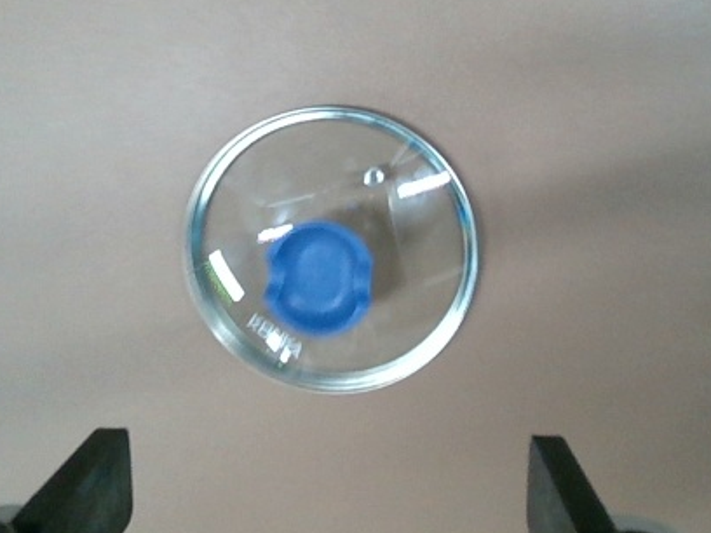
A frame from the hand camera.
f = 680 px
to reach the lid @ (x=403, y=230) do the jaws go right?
Yes
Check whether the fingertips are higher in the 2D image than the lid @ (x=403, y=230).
No.
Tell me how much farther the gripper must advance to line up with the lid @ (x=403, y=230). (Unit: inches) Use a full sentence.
The approach depth from the fingertips to the lid @ (x=403, y=230) is about 9.4 inches.
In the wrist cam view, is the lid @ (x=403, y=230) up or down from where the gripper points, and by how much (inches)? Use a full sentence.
Seen from the wrist camera, the lid @ (x=403, y=230) sits off the gripper axis vertically, at 1.3 inches up.
